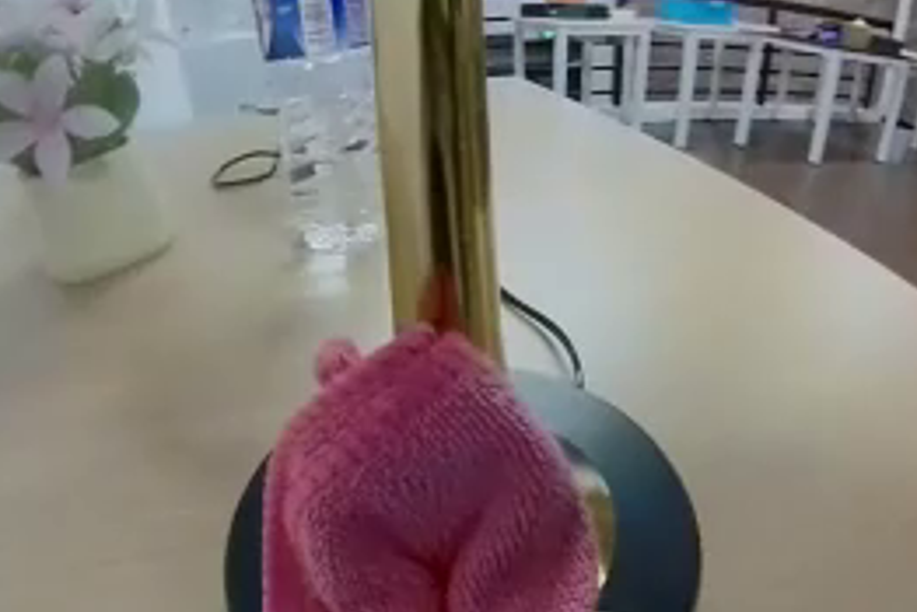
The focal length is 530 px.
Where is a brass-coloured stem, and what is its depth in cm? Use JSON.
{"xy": [432, 85], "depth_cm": 8.7}
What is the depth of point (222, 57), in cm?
150.7
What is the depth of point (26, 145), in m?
0.237
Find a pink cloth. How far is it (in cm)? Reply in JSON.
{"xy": [425, 515], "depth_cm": 9.8}
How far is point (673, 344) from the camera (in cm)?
23.8
